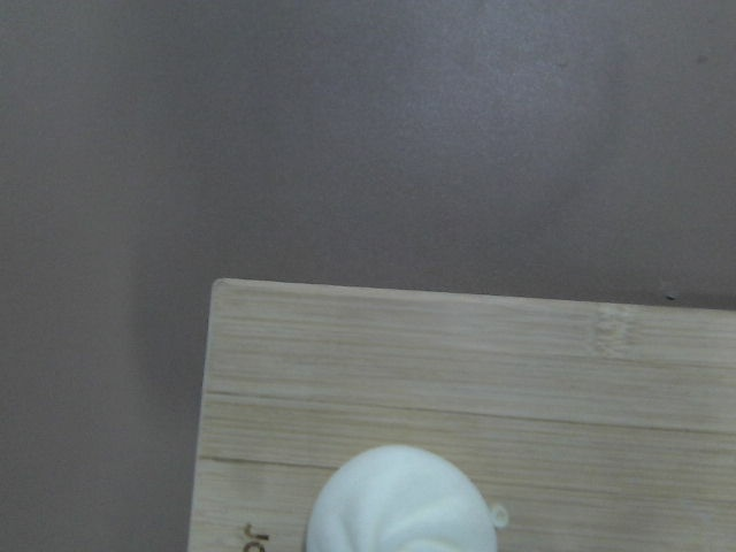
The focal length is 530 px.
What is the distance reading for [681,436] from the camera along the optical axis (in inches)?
7.20

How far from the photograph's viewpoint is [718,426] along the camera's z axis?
0.599 ft

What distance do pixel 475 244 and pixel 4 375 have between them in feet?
0.643

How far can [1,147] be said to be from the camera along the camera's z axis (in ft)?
0.722

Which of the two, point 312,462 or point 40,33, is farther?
point 40,33

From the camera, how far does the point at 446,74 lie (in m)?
0.215

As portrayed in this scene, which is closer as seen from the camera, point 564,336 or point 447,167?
point 564,336

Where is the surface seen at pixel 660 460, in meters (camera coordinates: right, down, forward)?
(0.100, 0.064, 0.182)

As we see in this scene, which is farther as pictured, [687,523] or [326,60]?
[326,60]

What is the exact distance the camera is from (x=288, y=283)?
0.692 ft

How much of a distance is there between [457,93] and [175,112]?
11.5 cm

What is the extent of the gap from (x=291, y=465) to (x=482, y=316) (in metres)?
0.085

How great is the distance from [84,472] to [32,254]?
9.0cm

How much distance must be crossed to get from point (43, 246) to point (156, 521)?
0.390 ft

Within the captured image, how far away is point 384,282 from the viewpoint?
0.687ft

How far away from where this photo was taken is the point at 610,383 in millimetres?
185

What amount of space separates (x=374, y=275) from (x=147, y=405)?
10.3 cm

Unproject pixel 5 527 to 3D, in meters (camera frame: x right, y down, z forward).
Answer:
(-0.144, 0.100, 0.208)

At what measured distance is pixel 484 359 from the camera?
0.617ft

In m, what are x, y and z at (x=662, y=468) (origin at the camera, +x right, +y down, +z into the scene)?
(0.101, 0.067, 0.182)

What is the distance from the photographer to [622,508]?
0.596ft
